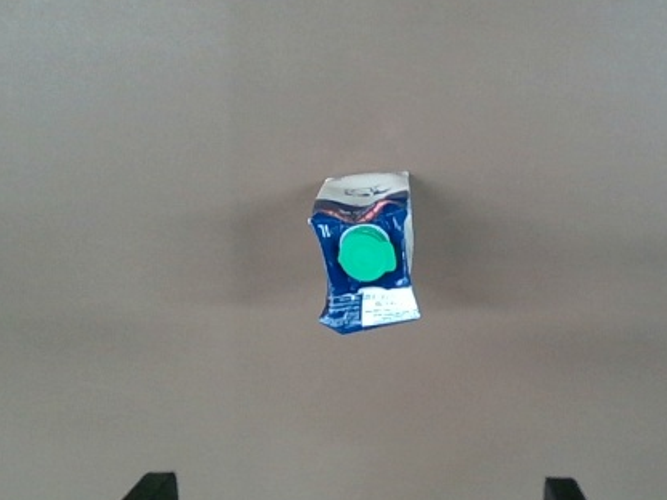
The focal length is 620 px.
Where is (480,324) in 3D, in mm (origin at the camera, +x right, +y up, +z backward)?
(139, -71, -577)

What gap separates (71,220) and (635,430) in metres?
0.577

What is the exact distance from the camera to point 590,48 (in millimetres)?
509

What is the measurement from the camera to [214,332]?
0.603 meters

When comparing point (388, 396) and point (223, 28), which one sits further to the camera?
point (388, 396)

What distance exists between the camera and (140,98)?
0.557 metres

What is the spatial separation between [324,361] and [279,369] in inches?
1.75

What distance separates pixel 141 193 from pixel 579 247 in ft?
1.308

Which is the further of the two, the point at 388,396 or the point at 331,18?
the point at 388,396

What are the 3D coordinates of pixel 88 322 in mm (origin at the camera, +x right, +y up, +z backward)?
(-228, -69, -612)

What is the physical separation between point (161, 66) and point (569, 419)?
1.644 ft

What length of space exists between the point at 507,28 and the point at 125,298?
1.379ft

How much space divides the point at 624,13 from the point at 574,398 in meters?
0.357

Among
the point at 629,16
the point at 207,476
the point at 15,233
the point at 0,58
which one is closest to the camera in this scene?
the point at 629,16

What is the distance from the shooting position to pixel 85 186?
1.903ft

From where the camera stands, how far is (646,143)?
52.2cm

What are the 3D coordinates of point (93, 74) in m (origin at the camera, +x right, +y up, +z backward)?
(-0.201, 0.149, -0.555)

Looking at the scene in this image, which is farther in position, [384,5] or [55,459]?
[55,459]

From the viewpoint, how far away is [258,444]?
2.063 ft

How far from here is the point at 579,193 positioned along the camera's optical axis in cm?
53.8

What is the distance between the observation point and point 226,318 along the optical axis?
599mm

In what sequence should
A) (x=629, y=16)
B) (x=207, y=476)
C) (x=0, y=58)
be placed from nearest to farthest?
1. (x=629, y=16)
2. (x=0, y=58)
3. (x=207, y=476)

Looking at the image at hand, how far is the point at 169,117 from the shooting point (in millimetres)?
558
